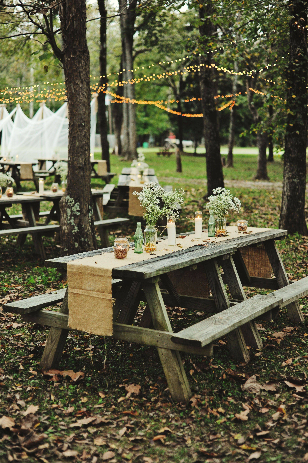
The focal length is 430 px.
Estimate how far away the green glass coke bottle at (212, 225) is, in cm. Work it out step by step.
Edge pixels: (211, 210), (211, 236)
True span ≈ 28.2 cm
Span in the image = 236 − 210 = 26 px
Depth = focal length × true span ÷ span in the image = 430 × 28.2 ÷ 26 = 466.4 cm
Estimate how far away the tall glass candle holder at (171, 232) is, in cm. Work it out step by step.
Edge pixels: (171, 215), (171, 245)
True span ≈ 28.3 cm
Span in the image = 245 − 215 = 30 px
Depth = focal length × true span ÷ span in the image = 430 × 28.3 ÷ 30 = 405.6 cm
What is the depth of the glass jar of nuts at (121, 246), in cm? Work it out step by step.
Edge pixels: (121, 236), (121, 258)
True span ≈ 18.3 cm
Span in the image = 258 − 236 = 22 px
Depth = focal length × true span ÷ span in the image = 430 × 18.3 ÷ 22 = 357.7 cm
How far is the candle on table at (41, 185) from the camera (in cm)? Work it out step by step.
Edge pixels: (41, 177), (41, 194)
True span ≈ 30.6 cm
Span in the image = 194 − 177 = 17 px
Depth = focal length × true span ÷ span in the image = 430 × 30.6 ÷ 17 = 774.0 cm
